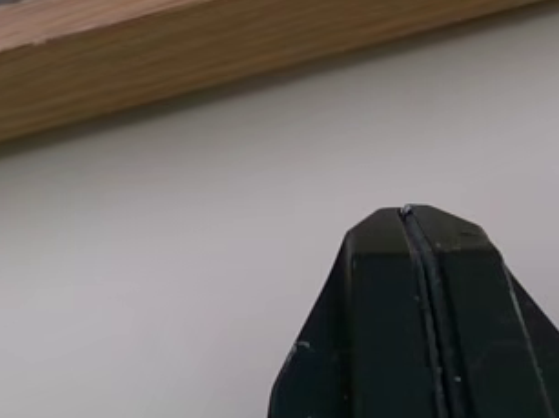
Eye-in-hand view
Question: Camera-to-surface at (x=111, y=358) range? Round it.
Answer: About 12 centimetres.

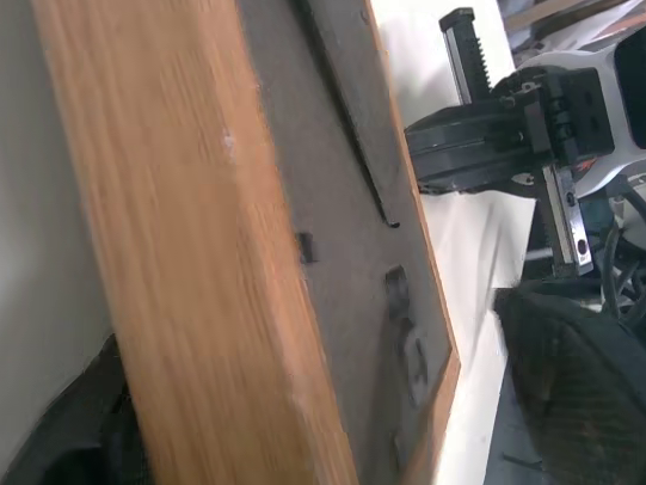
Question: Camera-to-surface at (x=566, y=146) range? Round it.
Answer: About 19 centimetres.

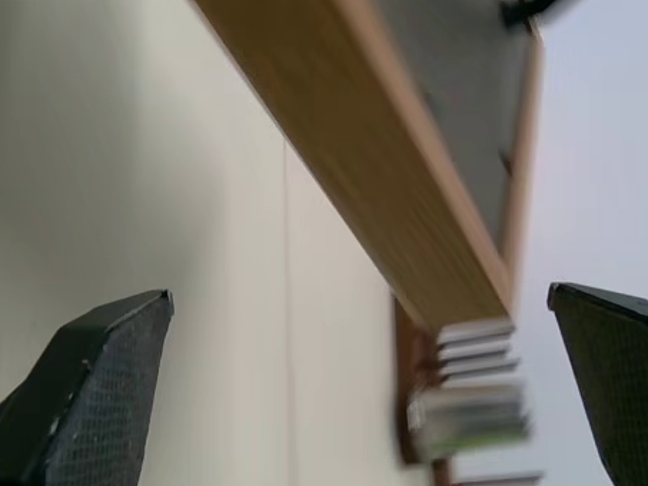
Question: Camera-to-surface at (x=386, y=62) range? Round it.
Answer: About 9 centimetres.

